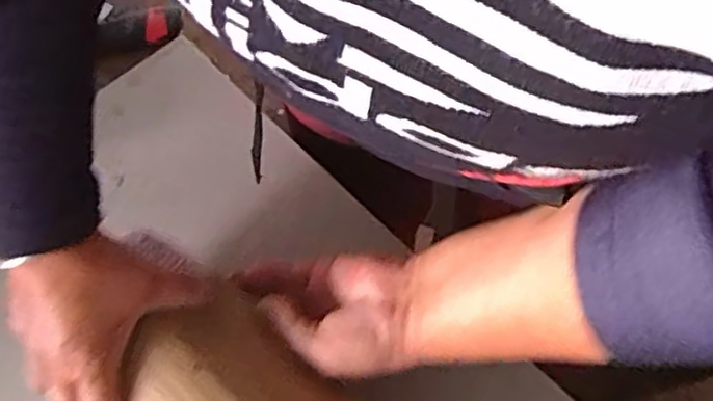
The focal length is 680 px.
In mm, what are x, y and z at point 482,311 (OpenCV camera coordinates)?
(65, 58, 392)

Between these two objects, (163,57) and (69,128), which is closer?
(69,128)

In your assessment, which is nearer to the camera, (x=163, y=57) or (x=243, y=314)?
(x=243, y=314)

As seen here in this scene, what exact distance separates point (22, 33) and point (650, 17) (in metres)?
0.28

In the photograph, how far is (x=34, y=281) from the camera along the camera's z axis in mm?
378

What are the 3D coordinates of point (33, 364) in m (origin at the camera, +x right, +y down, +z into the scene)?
(-0.207, 0.104, 0.422)

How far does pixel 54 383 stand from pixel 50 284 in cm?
8.3

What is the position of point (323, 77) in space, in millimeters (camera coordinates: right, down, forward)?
(-13, -47, 256)

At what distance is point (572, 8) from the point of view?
17.4 cm

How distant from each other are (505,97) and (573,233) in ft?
0.54

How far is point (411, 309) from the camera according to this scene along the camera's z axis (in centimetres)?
43.2

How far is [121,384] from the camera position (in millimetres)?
412

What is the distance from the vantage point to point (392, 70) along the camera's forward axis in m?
0.23

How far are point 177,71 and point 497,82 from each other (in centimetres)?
53.8

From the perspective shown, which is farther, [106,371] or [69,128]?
[106,371]

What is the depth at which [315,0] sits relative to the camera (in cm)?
21.9

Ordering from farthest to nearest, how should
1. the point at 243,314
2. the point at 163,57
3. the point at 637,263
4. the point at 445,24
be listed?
the point at 163,57 > the point at 243,314 > the point at 637,263 > the point at 445,24

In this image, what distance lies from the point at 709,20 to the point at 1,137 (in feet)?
1.01

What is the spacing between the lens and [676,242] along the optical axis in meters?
0.32

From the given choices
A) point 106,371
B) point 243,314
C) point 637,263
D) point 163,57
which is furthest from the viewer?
point 163,57

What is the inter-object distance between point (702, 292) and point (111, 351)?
0.991ft

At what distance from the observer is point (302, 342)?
1.469 ft

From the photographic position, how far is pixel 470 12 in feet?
0.64
